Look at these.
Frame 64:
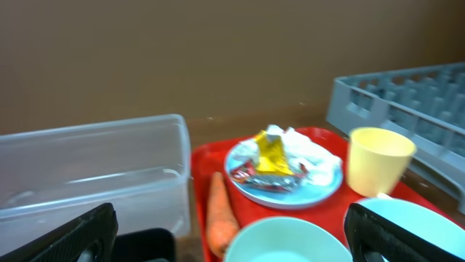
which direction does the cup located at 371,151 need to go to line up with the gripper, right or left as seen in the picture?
Left
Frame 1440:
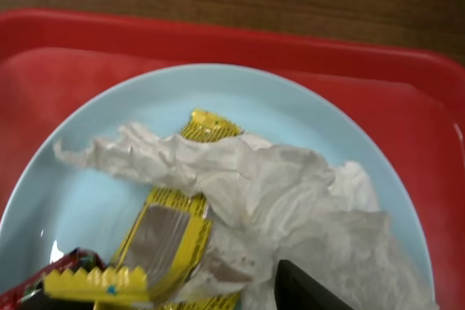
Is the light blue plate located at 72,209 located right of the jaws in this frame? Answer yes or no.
No
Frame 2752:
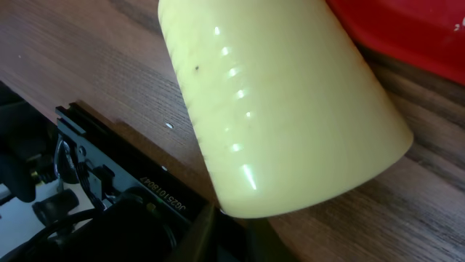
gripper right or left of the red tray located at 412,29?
Left
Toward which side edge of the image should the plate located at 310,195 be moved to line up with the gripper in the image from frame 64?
Left
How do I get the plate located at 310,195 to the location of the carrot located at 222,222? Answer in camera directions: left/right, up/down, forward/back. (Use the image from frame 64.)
Left 12.5 cm, down 1.1 cm and back 7.3 cm
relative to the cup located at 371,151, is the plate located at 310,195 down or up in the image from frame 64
Down
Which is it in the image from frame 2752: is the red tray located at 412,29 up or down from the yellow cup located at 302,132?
Up
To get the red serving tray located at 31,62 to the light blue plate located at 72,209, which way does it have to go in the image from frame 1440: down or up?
Down
